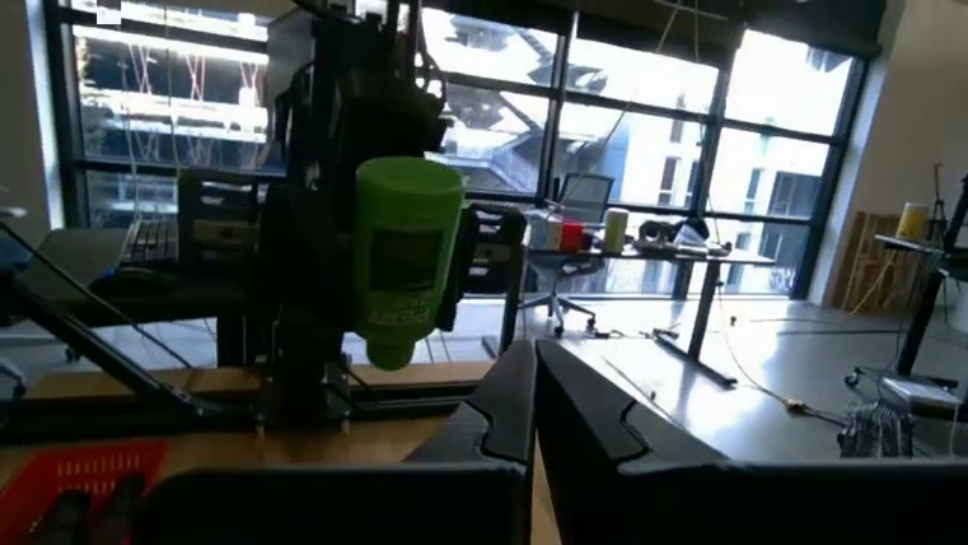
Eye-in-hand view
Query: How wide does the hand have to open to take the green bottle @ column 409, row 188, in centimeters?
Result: about 3.6 cm
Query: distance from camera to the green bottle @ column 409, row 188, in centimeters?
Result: about 16.9 cm
